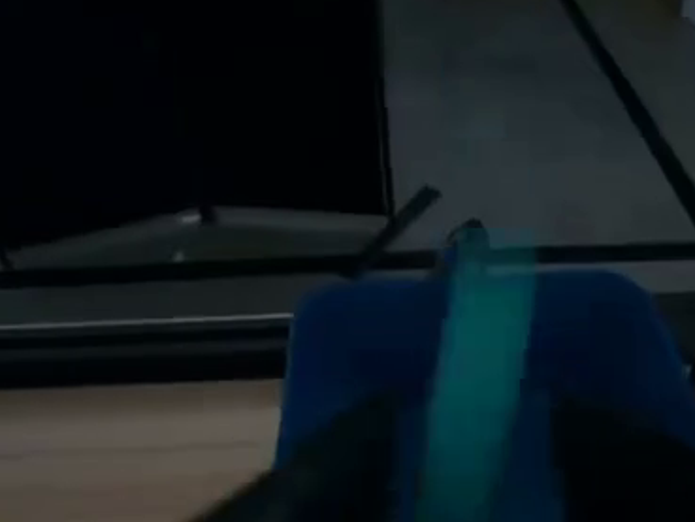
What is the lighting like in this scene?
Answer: The scene is very dim, with much of it in deep shadow.
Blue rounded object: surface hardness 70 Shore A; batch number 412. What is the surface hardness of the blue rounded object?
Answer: 70 Shore A
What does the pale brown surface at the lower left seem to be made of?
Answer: Wood, or something wood-look
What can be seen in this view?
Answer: A blue object with rounded corners, a translucent teal strip, a large black panel, dark strips or bars, a grey surface and a pale brown surface.
How far are the tips of the gripper jaws from the spot located at x=462, y=409?
Answer: around 21 mm
